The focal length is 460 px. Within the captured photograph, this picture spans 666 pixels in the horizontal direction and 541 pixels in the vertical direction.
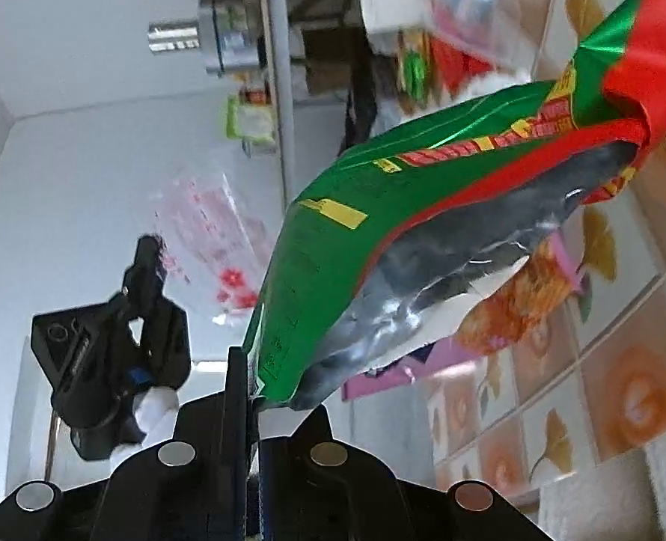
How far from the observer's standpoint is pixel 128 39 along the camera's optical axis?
2163mm

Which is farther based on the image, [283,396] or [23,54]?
[23,54]

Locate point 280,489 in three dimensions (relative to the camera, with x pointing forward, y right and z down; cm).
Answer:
(7.7, -0.8, 4.0)

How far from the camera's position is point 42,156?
7.608 feet

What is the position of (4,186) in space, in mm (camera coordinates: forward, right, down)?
(2193, -1915, -489)

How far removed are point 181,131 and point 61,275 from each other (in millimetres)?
1096

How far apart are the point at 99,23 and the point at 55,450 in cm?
223.1

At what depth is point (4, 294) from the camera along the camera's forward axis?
1917mm

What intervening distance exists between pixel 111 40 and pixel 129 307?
99.28 inches

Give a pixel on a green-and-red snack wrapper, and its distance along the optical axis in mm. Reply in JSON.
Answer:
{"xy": [455, 209], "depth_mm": 102}

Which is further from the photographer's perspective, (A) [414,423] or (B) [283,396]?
(A) [414,423]

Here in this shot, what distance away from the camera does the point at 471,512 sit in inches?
2.66

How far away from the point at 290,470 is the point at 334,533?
0.050 ft

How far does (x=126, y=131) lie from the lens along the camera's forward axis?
2.474 metres

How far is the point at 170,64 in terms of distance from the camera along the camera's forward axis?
7.773ft

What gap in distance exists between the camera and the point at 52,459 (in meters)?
1.701

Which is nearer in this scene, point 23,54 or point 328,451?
point 328,451

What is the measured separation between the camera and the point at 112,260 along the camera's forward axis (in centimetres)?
210.6
